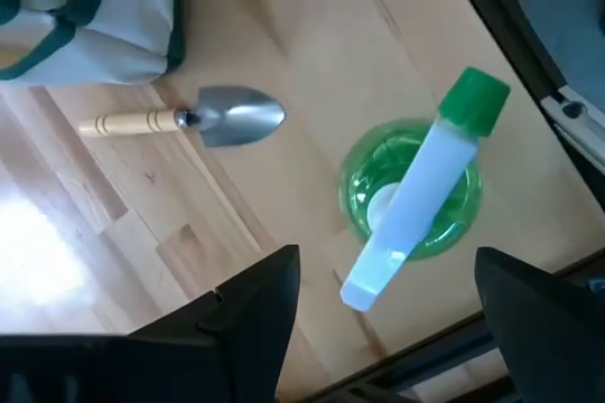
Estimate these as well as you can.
Input: If the hand keeps moving straight where it points, how far until the fingertips are level with the green-and-white spray bottle? Reply in plain English.
Output: The green-and-white spray bottle lies ahead of the gripper tips, along the gripper axis, by 0.4 inches.
Input: If the hand keeps moving straight where it points, how far until the fingertips are level with the trowel at x=235, y=116? Reply in plain English.
Output: The trowel at x=235, y=116 lies ahead of the gripper tips, along the gripper axis, by 7.5 inches.
Input: If the hand keeps moving straight where it points, how far until the fingertips are level with the light wooden handle at x=151, y=122? Reply in plain English.
Output: The light wooden handle at x=151, y=122 lies ahead of the gripper tips, along the gripper axis, by 7.5 inches.
Input: Side of the trowel at x=235, y=116 with respect to the end effector: left or right? Reply in plain English.
Output: To line up with the trowel at x=235, y=116, the gripper must shift left.
Input: In the image from the wrist camera, what shift lines the gripper up on the green-and-white spray bottle? Reply in plain English.
Output: Relative to where the gripper currently aims, the green-and-white spray bottle lies 0.3 inches right and 0.9 inches up.
